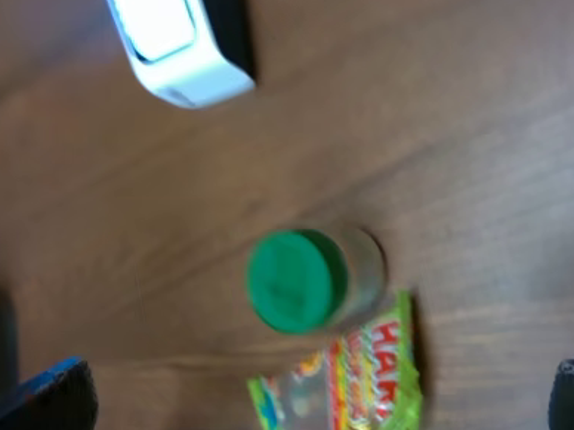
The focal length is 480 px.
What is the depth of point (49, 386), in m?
0.080
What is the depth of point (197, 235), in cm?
46.0
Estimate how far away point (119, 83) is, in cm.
52.0
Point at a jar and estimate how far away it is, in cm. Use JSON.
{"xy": [315, 265], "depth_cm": 29.2}
